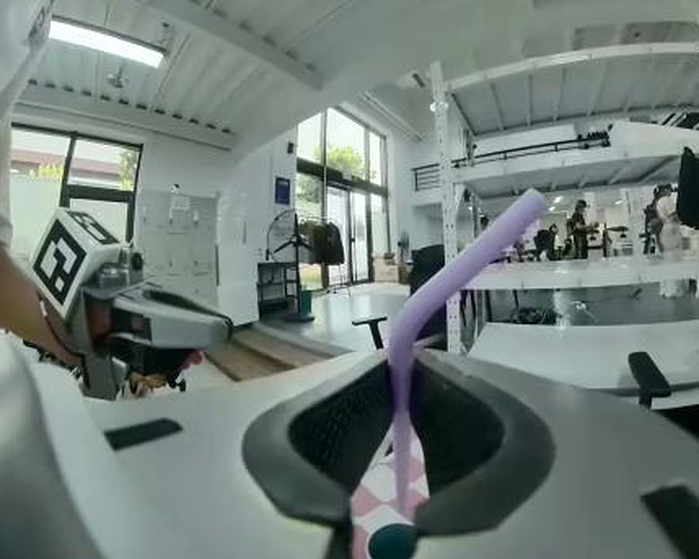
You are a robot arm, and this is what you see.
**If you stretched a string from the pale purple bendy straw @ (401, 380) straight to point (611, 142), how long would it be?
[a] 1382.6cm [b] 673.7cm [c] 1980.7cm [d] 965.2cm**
b

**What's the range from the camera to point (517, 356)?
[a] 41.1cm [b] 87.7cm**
b

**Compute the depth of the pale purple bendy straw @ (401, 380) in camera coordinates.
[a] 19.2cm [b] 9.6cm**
b

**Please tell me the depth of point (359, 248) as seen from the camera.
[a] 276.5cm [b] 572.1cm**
b

